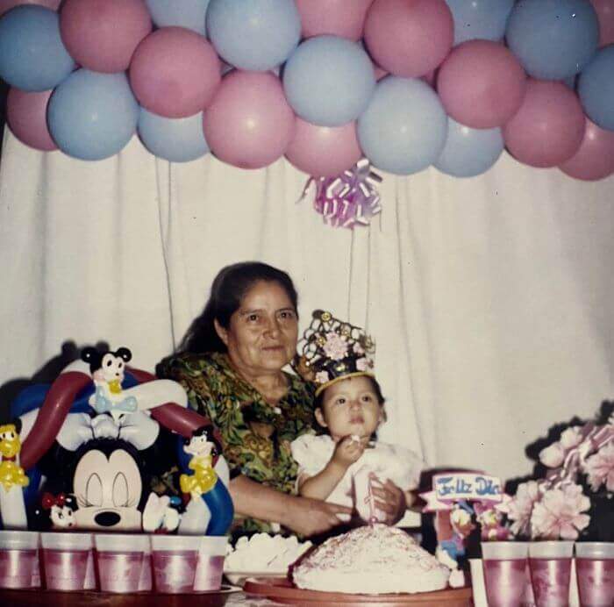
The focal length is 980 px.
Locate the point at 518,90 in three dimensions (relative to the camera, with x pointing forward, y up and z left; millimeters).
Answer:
(2502, 542, -540)

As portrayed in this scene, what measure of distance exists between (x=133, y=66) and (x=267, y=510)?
1.26 metres

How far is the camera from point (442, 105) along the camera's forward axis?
255cm

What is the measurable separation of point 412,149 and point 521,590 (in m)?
1.12

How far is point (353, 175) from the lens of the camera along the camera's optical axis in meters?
2.95

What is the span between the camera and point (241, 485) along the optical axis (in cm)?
276

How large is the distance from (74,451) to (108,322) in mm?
937

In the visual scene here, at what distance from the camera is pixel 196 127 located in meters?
2.63

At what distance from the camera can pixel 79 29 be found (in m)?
2.45

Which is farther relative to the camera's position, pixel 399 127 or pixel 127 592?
pixel 399 127

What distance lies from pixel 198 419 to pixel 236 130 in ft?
2.52

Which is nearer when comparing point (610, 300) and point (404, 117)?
point (404, 117)

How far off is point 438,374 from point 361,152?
0.87 metres

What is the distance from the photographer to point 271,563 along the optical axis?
2.62 metres

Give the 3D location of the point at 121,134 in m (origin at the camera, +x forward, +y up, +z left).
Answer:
(2.60, 0.45, 0.49)

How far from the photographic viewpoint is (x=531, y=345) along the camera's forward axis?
10.4 ft

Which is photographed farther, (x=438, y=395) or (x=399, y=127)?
(x=438, y=395)

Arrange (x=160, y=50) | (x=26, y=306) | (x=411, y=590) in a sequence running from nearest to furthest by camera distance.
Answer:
(x=411, y=590) < (x=160, y=50) < (x=26, y=306)

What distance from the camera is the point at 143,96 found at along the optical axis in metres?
2.49

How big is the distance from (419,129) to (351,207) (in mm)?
564

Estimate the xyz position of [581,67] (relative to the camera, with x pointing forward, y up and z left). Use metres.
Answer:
(2.56, 0.62, -0.72)

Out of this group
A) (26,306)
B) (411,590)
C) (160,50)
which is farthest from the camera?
(26,306)

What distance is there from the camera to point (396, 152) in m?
2.53
